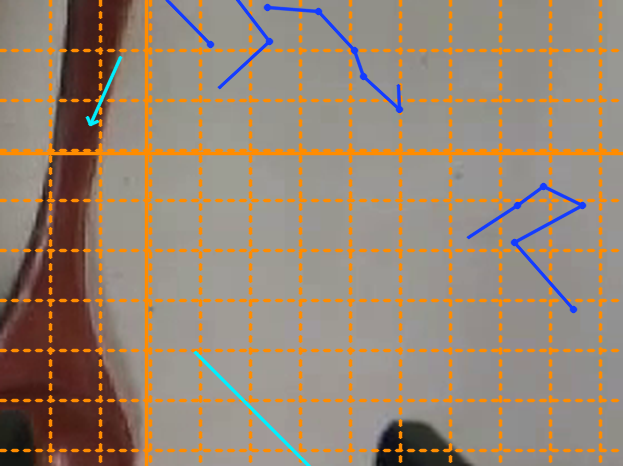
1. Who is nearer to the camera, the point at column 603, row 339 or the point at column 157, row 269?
It looks like the point at column 157, row 269 is nearer.
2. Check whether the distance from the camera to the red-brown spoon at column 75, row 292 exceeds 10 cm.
yep
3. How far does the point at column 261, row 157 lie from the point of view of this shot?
About 19.3 cm from the camera.
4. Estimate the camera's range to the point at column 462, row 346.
21.9 cm from the camera.
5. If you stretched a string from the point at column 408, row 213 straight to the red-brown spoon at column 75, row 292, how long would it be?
My estimate is 6.2 cm.
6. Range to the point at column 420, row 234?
It's roughly 20.7 cm from the lens.
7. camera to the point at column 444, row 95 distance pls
Looks like 19.8 cm.
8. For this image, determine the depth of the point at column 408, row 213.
20.5 cm, roughly.
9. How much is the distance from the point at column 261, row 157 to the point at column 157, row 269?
Best guess: 2.7 cm.
